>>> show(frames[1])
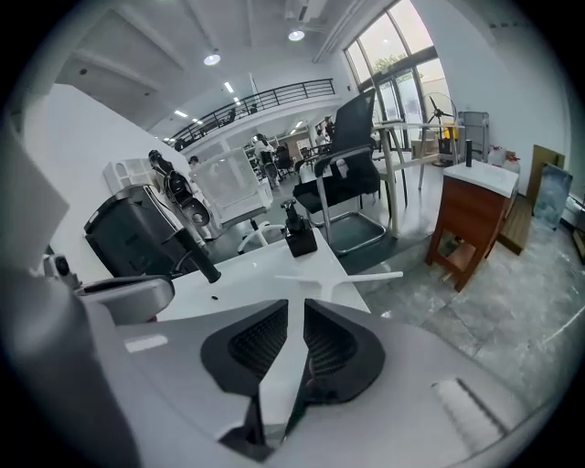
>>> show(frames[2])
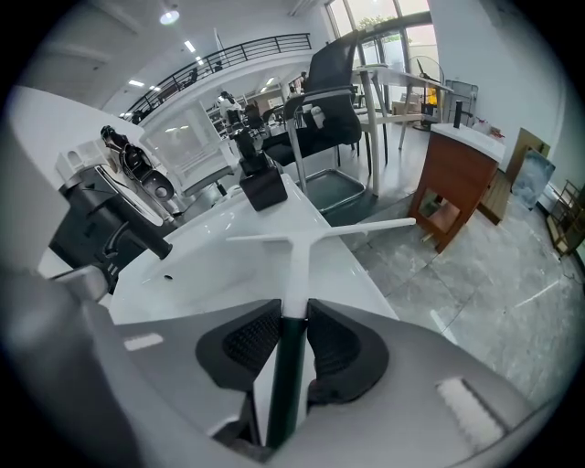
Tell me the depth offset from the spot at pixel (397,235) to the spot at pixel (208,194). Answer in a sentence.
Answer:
It's 81.3 centimetres deeper.
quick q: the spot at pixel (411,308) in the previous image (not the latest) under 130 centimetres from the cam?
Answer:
Yep
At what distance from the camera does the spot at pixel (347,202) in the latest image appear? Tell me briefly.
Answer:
Close to 87.3 centimetres.
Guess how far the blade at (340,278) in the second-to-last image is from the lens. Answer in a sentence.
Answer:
That's 23.9 centimetres.
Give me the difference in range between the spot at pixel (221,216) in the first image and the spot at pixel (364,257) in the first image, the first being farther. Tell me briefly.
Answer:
19.7 centimetres behind.
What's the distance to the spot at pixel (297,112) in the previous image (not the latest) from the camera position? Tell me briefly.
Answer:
414.1 centimetres or so.
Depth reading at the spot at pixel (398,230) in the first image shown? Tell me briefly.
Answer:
Approximately 82.3 centimetres.
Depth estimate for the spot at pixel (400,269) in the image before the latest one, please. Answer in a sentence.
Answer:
The camera is 83.2 centimetres from the spot at pixel (400,269) in the image before the latest one.
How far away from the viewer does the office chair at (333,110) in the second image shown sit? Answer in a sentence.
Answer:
It's 58.2 centimetres away.
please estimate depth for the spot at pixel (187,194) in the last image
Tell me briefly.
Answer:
80.6 centimetres, roughly.
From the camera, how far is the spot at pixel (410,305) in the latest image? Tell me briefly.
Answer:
Looks like 60.5 centimetres.
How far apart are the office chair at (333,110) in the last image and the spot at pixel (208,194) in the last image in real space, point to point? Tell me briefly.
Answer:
approx 181.5 centimetres
